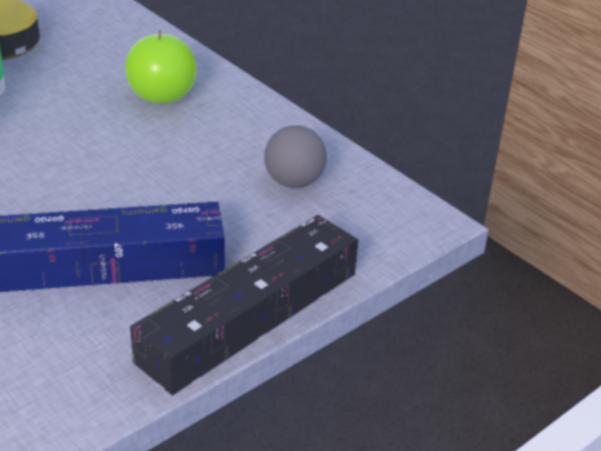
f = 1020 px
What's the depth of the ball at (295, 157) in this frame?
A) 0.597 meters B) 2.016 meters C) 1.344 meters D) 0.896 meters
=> D
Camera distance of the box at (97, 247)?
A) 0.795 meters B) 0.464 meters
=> A
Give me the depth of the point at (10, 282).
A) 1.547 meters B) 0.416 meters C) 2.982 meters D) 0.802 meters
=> D
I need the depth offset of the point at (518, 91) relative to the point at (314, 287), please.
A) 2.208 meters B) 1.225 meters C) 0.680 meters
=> B
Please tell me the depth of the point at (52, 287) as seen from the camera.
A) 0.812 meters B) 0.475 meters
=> A
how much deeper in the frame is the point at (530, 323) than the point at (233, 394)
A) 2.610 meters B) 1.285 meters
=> B
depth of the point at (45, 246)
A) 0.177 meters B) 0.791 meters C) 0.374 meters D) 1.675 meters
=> B
